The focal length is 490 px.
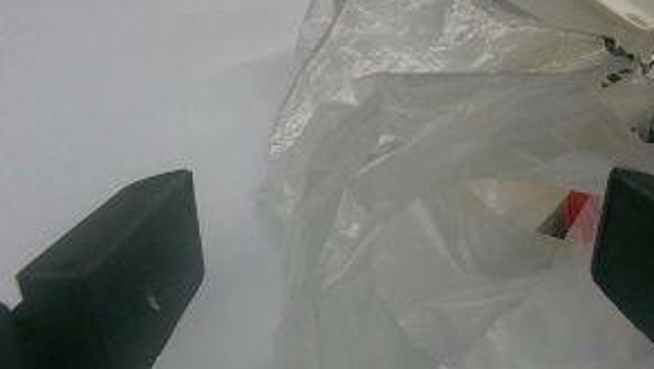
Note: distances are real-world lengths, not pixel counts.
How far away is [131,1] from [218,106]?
0.112 meters

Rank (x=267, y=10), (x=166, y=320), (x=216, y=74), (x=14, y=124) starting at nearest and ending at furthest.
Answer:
(x=166, y=320) → (x=14, y=124) → (x=216, y=74) → (x=267, y=10)

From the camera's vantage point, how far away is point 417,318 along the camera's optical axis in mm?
200

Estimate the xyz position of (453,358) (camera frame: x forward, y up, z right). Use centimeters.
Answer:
(19.0, -7.1, 5.1)

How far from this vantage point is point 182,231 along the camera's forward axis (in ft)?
0.311

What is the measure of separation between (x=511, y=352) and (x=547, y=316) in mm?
23

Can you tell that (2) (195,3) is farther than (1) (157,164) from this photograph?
Yes

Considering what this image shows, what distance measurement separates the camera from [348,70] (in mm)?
218

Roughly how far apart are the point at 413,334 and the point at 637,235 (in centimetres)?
12.7

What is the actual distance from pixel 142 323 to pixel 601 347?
0.621 feet

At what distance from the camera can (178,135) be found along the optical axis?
0.262 metres

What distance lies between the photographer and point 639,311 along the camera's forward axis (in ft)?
0.273

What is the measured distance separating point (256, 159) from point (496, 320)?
0.472 feet

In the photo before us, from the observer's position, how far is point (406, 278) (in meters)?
0.209

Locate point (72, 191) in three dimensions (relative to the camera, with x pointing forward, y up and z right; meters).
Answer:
(0.225, -0.003, -0.112)

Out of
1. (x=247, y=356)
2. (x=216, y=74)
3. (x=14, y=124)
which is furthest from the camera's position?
(x=216, y=74)

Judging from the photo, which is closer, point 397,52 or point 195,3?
point 397,52

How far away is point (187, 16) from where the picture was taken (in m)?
0.335

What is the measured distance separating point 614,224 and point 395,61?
14.5 centimetres

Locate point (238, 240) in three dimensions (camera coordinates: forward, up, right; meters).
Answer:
(0.226, -0.026, -0.040)

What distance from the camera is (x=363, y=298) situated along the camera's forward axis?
204 mm

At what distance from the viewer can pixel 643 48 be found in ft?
1.027

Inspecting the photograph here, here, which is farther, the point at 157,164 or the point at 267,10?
the point at 267,10
